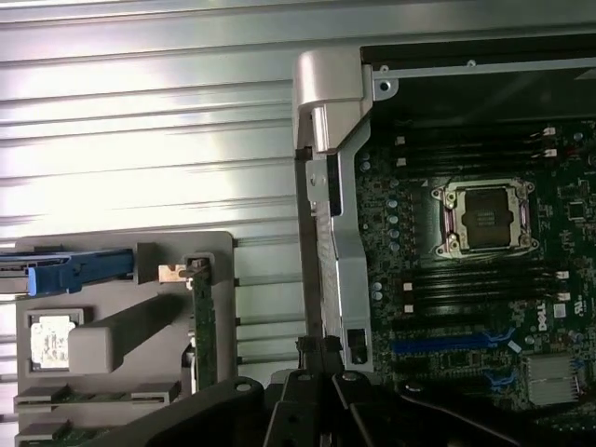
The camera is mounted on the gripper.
Q1. Find the distance between the point at x=563, y=159 and the camera. I need it in centimeters.
A1. ~36.2 cm.

Q2. Who's farther from the camera here, the point at x=538, y=143 or the point at x=303, y=412?
A2. The point at x=538, y=143.

Q3. Can you tell me whether the point at x=249, y=422 or the point at x=553, y=325 is closer to the camera?
A3. The point at x=249, y=422.

Q4. Are the camera and the point at x=257, y=433 separated by more than 20 cm? Write 1 for yes and 0 for no.
A4. 0

Q5. Depth to the point at x=228, y=393, please. I need it in centimeters.
A5. ~9.5 cm.

Q6. Distance, the point at x=538, y=143 to the point at x=553, y=325 (centimeters)?
A6. ~18.0 cm.

